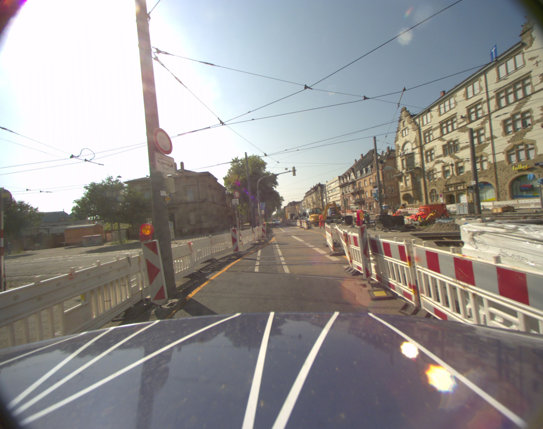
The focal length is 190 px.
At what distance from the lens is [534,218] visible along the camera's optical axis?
564 inches

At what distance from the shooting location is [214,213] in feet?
116

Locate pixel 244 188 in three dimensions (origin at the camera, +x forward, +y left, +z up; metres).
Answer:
(40.47, 6.05, 6.06)

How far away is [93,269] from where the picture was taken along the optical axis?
962 cm

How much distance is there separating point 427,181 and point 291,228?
27821mm

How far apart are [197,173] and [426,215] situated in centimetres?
3134

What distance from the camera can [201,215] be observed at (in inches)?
1259

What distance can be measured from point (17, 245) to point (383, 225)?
160ft

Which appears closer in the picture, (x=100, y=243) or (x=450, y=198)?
(x=100, y=243)

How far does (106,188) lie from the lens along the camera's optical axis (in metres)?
24.8

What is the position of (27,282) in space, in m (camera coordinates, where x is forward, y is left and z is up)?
(8.02, 10.29, -2.78)

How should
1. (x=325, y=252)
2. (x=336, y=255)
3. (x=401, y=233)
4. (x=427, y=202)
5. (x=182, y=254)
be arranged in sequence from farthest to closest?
(x=427, y=202), (x=401, y=233), (x=325, y=252), (x=336, y=255), (x=182, y=254)

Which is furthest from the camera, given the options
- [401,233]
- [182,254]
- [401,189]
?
[401,189]

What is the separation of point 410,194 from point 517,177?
17134mm

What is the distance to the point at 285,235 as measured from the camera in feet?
64.6

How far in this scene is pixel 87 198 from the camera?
73.6 ft

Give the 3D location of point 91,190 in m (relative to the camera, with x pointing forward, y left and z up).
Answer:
(23.67, 22.44, 3.26)

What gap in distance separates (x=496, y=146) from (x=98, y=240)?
5430cm

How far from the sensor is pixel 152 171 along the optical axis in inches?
165

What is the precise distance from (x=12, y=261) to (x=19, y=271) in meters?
11.7

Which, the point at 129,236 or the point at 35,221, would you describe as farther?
the point at 129,236

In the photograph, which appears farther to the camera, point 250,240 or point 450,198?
point 450,198

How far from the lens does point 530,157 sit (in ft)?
71.6
